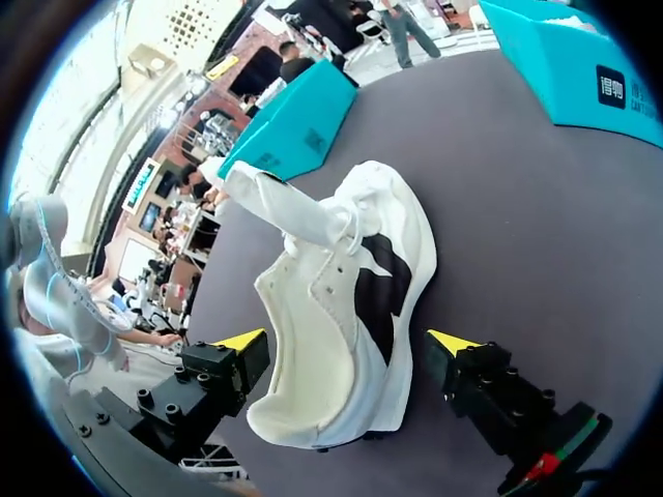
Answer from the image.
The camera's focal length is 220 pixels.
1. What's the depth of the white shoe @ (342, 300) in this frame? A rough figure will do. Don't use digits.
thirteen centimetres
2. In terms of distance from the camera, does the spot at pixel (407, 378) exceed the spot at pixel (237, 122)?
no
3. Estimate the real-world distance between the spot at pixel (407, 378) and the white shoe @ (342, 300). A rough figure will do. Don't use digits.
ten centimetres
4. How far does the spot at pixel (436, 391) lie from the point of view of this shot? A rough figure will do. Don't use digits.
fifteen centimetres
